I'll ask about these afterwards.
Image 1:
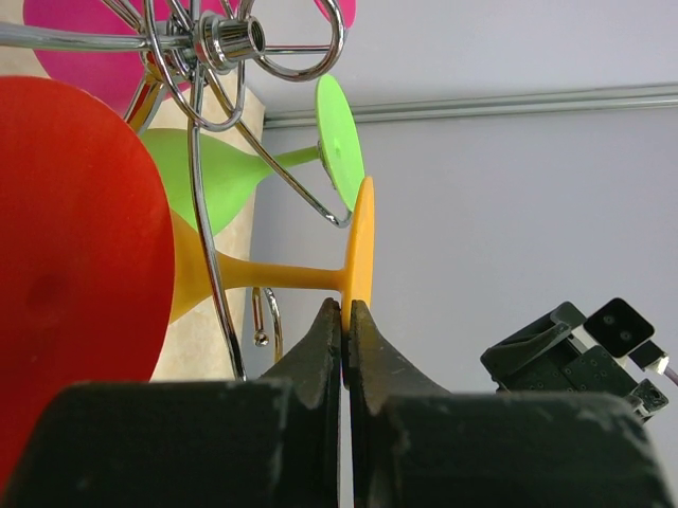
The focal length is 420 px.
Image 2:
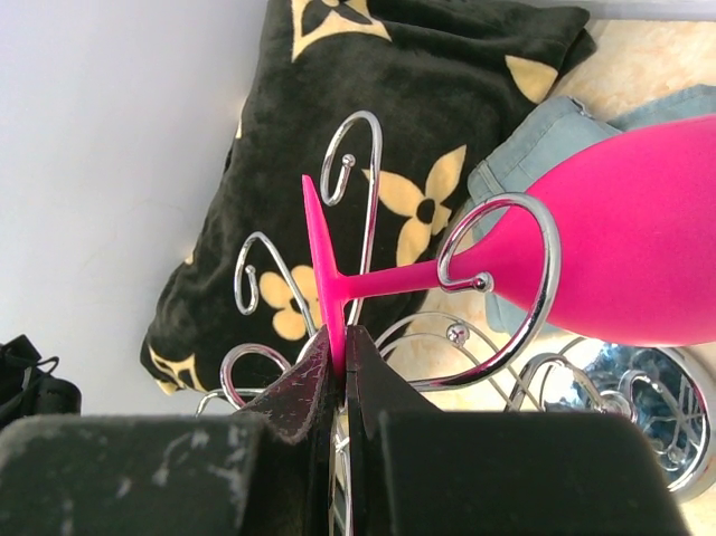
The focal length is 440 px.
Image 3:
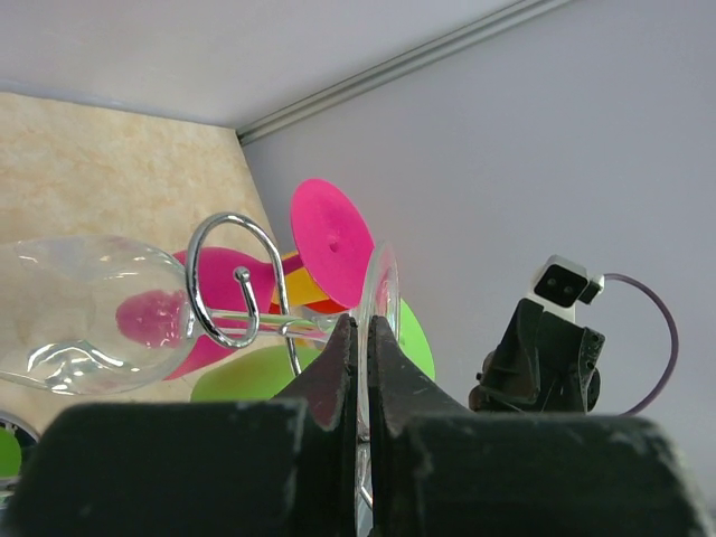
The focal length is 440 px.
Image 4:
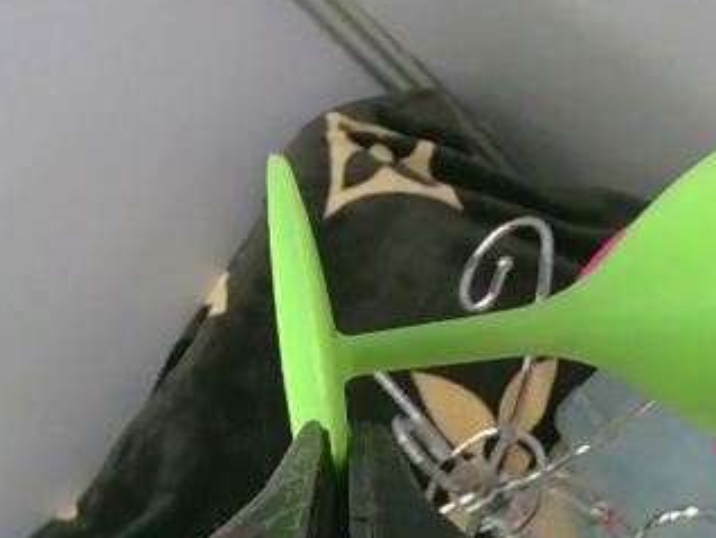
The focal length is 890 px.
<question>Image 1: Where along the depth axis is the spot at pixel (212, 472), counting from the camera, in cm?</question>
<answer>3.0</answer>
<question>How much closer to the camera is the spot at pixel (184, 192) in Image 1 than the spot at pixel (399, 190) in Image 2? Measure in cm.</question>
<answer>27.9</answer>
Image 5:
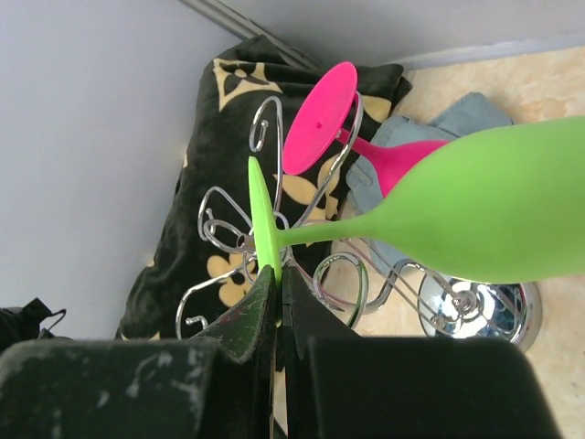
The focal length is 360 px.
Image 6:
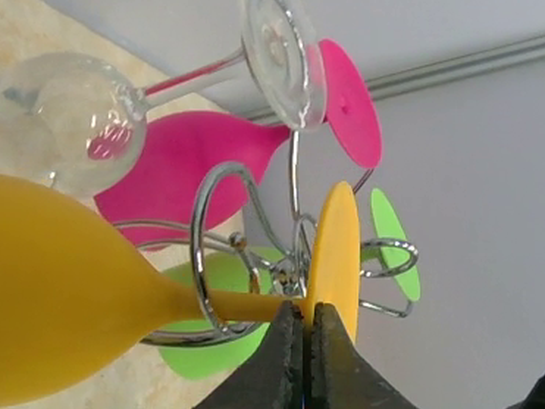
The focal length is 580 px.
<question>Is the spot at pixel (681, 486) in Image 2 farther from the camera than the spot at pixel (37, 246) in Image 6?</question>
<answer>yes</answer>
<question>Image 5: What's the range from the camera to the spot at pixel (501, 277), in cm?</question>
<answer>15.0</answer>
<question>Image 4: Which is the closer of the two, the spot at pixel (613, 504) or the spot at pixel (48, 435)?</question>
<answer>spot at pixel (613, 504)</answer>
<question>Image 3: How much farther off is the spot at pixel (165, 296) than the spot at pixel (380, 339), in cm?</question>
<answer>7.1</answer>
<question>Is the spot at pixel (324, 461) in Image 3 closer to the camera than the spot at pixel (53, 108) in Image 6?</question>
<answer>yes</answer>
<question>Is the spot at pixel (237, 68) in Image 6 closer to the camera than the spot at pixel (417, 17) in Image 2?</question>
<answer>yes</answer>
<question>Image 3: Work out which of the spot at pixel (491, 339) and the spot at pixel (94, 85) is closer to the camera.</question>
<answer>spot at pixel (94, 85)</answer>
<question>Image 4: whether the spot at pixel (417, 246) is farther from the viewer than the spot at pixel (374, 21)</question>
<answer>no</answer>
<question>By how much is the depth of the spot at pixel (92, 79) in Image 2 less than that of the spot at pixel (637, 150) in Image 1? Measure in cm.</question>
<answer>20.1</answer>
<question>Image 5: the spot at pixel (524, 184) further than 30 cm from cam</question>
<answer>no</answer>
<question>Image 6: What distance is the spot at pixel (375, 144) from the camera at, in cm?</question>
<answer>33.2</answer>
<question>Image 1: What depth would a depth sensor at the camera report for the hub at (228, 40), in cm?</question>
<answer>14.2</answer>
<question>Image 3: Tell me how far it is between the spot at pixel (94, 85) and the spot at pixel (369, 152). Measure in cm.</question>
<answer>48.5</answer>
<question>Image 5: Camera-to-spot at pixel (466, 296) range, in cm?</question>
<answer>43.6</answer>
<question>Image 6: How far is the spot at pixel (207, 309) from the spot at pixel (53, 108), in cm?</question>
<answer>14.4</answer>
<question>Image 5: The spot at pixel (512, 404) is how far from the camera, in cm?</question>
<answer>3.1</answer>
